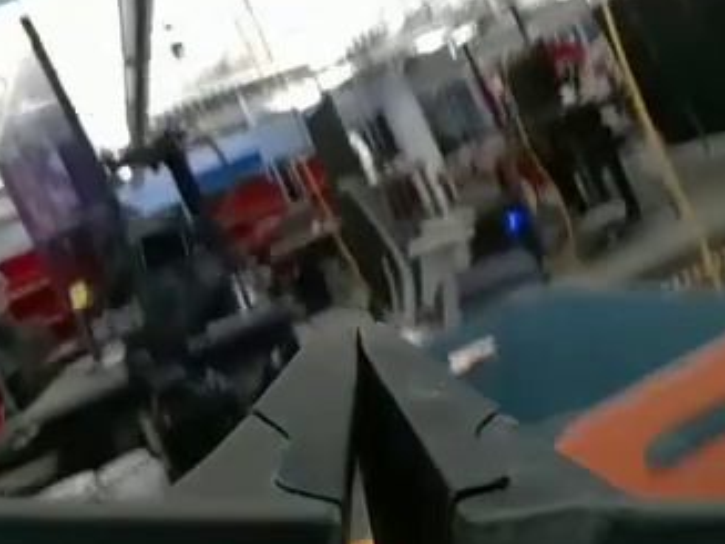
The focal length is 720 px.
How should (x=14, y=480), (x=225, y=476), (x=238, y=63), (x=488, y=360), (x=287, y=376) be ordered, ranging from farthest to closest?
(x=238, y=63) > (x=14, y=480) > (x=488, y=360) > (x=287, y=376) > (x=225, y=476)

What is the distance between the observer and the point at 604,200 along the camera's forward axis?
16.701 ft

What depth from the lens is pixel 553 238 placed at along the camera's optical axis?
5086 mm

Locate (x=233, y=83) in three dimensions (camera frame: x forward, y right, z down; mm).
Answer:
(4671, -854, -1246)

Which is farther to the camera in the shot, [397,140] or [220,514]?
[397,140]

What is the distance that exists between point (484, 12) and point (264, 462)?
5.268 m

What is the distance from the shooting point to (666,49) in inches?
202.31

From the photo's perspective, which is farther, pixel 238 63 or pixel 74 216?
pixel 238 63

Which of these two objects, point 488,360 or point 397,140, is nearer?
point 488,360

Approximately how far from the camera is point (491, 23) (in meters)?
4.964

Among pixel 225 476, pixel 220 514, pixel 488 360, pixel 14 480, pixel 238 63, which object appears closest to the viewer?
pixel 220 514

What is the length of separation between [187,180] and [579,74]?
4.073 metres

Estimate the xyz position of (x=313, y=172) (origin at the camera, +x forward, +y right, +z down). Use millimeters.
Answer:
(4786, -334, -664)

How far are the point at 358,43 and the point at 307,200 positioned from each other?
111.9cm

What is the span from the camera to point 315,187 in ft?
15.728

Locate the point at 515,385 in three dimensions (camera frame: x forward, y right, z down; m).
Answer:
(0.665, 0.132, 0.099)

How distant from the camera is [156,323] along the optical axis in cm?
61.2

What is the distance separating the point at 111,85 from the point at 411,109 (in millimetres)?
1976

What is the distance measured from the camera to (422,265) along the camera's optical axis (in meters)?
3.239

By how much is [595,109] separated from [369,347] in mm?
5363

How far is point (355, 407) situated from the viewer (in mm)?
84

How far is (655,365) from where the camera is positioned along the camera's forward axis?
55.6cm

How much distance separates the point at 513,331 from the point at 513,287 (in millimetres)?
2491
